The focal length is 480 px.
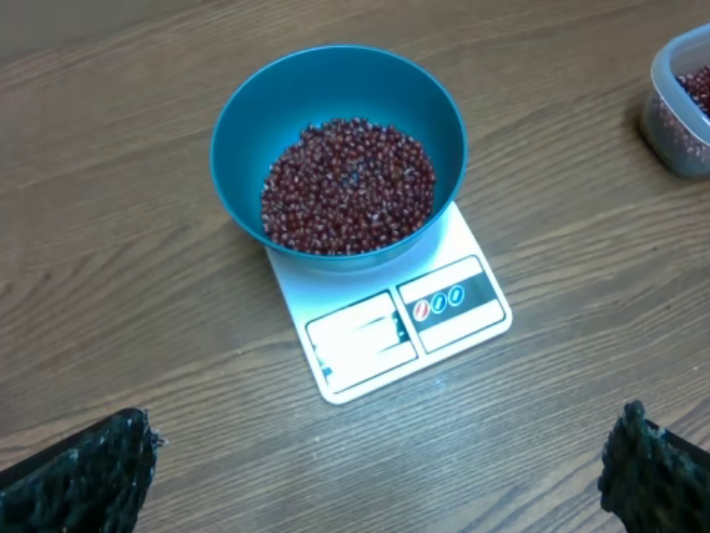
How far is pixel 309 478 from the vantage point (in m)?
0.334

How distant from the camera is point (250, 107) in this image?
34.7 centimetres

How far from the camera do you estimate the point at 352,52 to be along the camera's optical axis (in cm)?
34.6

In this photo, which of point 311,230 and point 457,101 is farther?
point 457,101

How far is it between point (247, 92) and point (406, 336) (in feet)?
0.674

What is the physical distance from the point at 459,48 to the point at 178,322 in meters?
0.370

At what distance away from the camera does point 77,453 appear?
7.7 cm

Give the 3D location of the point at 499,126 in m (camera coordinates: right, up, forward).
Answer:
(0.134, 0.130, 0.438)

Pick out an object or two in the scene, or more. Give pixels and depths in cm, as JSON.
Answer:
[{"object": "blue bowl", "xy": [342, 82], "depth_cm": 36.7}, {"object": "white scale", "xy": [355, 333], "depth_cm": 35.1}, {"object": "beans", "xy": [346, 181], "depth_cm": 36.8}]

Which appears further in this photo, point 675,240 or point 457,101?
point 457,101

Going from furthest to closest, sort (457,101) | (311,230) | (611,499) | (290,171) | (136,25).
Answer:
(136,25)
(457,101)
(290,171)
(311,230)
(611,499)

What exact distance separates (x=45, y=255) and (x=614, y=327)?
1.526 ft

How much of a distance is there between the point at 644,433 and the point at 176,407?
33.8cm

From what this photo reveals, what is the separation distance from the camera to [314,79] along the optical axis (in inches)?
14.23

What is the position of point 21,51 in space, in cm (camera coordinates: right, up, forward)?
(-33.6, 21.8, 50.7)

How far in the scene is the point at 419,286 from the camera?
36.0cm

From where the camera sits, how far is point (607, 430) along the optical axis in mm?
332

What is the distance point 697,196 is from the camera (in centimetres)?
39.9
